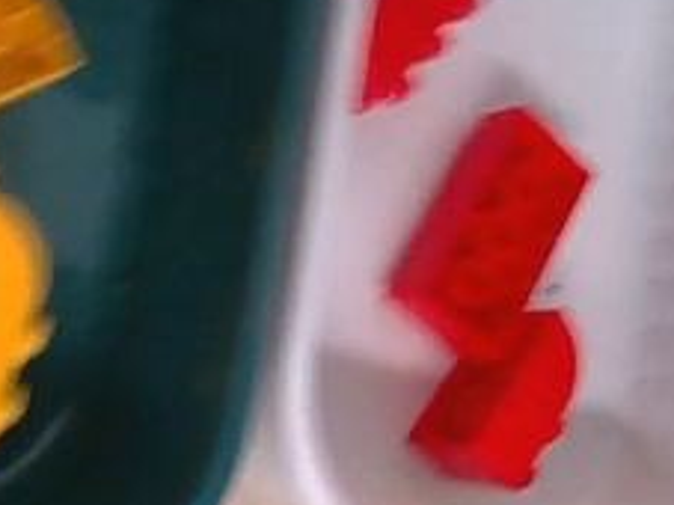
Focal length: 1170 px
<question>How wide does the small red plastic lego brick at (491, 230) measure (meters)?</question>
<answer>0.036</answer>
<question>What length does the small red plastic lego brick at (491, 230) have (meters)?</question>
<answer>0.065</answer>
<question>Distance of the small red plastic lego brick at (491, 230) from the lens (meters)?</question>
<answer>0.316</answer>
